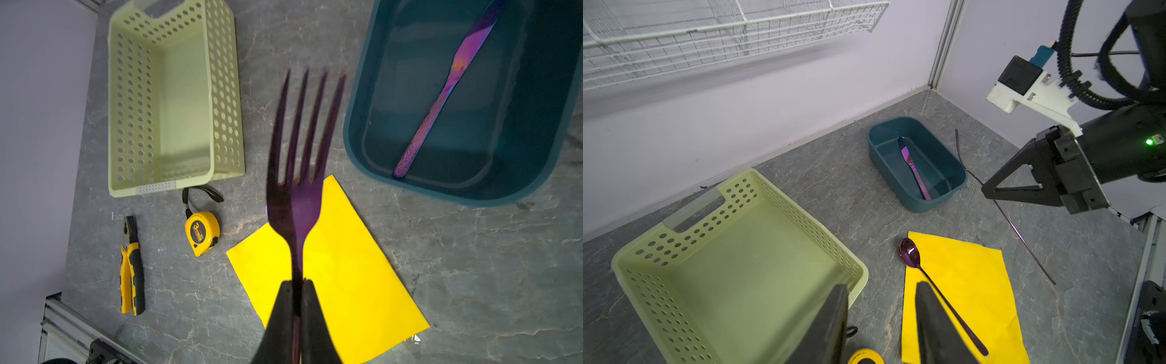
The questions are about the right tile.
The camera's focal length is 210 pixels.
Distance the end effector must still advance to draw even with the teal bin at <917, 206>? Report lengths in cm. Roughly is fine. Only counting the approach direction, the teal bin at <917, 206> is forward of the fingertip plane by 30 cm.
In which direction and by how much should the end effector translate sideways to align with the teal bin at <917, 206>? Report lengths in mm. The TCP must translate sideways to align with the teal bin at <917, 206>, by 86 mm to the right.
